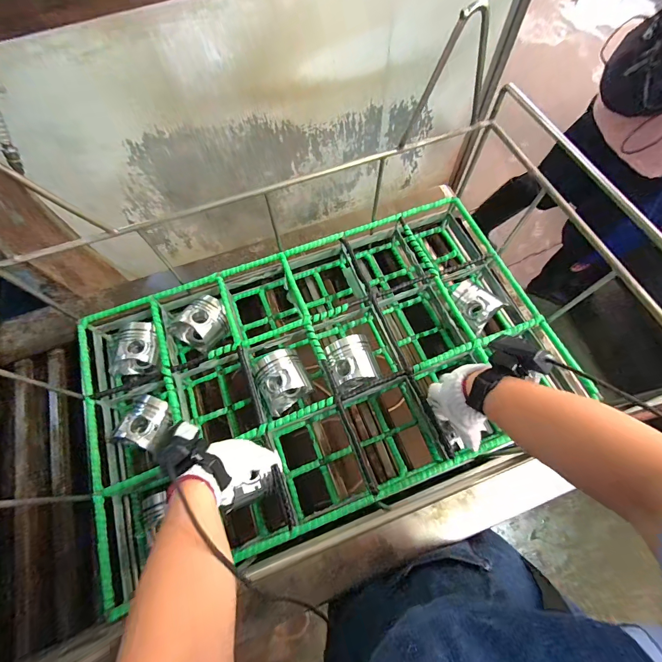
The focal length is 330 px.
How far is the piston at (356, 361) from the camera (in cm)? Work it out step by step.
Edge pixels: (342, 337), (362, 389)
True span ≈ 10.4 cm
Span in the image = √((362 - 342)² + (389 - 337)²) = 56 px
Distance = focal length × true span / span in the image = 330 × 10.4 / 56 = 61.3 cm
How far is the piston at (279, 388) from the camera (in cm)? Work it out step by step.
Edge pixels: (264, 354), (290, 409)
True span ≈ 11.1 cm
Span in the image = √((290 - 264)² + (409 - 354)²) = 61 px
Distance = focal length × true span / span in the image = 330 × 11.1 / 61 = 60.0 cm
